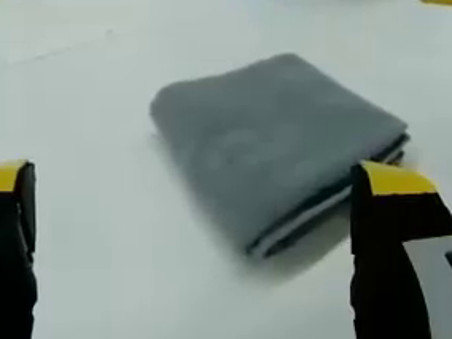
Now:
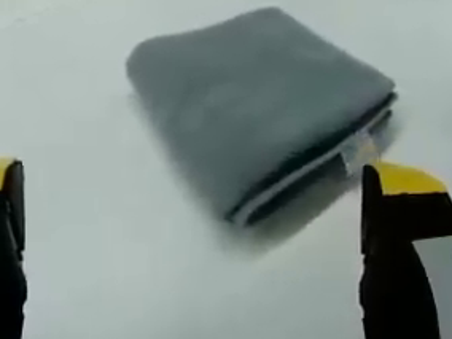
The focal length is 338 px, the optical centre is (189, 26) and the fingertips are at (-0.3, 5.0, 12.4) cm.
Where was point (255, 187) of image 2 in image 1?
[274, 222]
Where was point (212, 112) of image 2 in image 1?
[232, 153]
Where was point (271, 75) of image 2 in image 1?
[289, 119]
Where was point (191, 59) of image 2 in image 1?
[213, 103]
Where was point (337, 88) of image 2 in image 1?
[351, 130]
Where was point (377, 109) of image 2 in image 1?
[390, 149]
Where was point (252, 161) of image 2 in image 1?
[270, 199]
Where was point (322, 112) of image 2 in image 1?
[337, 153]
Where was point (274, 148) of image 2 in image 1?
[291, 187]
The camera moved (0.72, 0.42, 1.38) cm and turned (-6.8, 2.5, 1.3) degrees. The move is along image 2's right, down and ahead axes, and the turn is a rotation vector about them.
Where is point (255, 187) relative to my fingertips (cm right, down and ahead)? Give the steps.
Same point in image 1: (274, 222)
Lens distortion: too large to triangulate
Depth by eye ≈ 17.7 cm
Right of the camera ≈ 3.8 cm
Down from the camera ≈ 9.3 cm
Offset = (right, down, depth) − fingertips = (3.8, 9.3, 17.7) − (-0.3, 5.0, 12.4) = (4.1, 4.3, 5.3) cm
Between the fingers? no
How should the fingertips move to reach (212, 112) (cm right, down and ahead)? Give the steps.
Same point in image 1: (232, 153)
Lens distortion: small
Corrected for the turn = (232, 153) rotated by (6.8, -2.5, -1.3) degrees = (218, 108)
Disparity in x = 218 − 212 = 6 px, too small to triangulate
Depth by eye ≈ 23.6 cm
Right of the camera = (x − centre x) × depth / focal length = (212 − 189) × 23.6 / 338 = 1.6 cm
Down from the camera = (y − centre y) × depth / focal length = (112 − 26) × 23.6 / 338 = 6.0 cm
Offset = (right, down, depth) − fingertips = (1.6, 6.0, 23.6) − (-0.3, 5.0, 12.4) = (1.9, 1.0, 11.2) cm
Between the fingers? no
